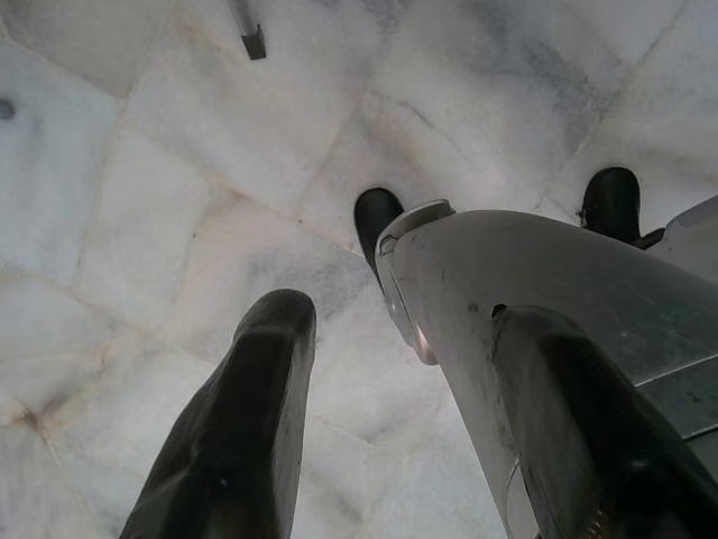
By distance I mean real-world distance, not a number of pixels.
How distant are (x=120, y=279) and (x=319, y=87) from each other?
1.286ft

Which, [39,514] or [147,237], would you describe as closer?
[147,237]

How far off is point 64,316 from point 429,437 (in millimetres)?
573

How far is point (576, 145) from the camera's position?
0.60 m

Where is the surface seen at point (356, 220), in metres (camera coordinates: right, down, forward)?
(-0.009, -0.068, 0.616)

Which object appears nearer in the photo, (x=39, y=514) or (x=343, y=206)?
(x=343, y=206)

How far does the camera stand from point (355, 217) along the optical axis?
61.8cm

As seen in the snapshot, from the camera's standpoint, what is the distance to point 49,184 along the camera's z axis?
24.85 inches

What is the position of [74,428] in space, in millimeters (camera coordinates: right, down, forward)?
(-450, 245, 703)

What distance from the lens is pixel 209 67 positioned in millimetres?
592

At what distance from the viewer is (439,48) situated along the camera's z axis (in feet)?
1.90

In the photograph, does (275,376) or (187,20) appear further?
(187,20)

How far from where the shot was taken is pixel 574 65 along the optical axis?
0.58 m

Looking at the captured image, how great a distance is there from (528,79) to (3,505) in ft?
3.36

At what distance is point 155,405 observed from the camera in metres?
0.69

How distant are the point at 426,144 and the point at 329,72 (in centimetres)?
15.8

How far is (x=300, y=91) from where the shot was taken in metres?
0.59
